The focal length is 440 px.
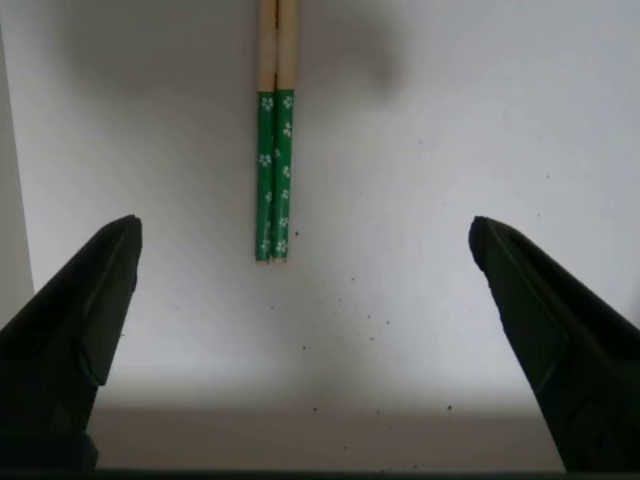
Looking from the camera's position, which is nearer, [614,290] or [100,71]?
[100,71]

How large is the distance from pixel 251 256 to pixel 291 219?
2.6 cm

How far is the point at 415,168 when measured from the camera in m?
0.200

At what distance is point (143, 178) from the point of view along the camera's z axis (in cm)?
18.4

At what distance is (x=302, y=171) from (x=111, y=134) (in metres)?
0.082

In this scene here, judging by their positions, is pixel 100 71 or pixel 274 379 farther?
pixel 274 379

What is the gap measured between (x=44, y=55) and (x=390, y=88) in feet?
0.453

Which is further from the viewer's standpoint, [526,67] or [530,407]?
[530,407]

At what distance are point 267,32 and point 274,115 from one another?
0.031 metres

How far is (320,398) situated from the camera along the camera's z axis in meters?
0.242

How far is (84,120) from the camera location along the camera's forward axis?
0.171m

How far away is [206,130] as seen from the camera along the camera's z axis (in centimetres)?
18.1

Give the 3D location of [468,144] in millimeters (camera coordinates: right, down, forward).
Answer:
(65, -42, 200)

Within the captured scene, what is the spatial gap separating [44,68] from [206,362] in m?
0.153

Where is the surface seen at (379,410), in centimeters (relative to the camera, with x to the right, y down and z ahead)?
(3.3, 9.6, 25.1)

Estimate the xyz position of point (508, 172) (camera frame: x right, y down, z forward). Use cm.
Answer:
(8.5, -3.1, 20.7)

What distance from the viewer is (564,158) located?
20.9 centimetres

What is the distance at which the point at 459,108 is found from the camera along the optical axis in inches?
7.61

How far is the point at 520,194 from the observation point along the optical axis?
212 millimetres

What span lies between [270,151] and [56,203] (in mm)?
97

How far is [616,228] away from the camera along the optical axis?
8.93 inches
